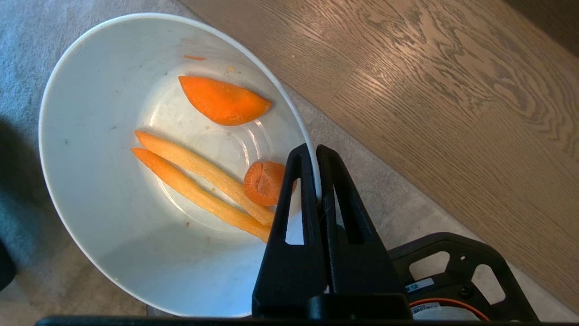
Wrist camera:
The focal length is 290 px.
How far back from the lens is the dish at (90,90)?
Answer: Around 12.5 centimeters.
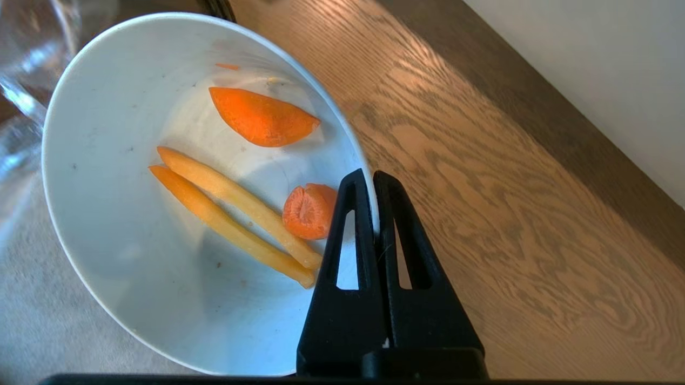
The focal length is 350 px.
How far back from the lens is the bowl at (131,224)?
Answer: Around 14.5 centimeters.
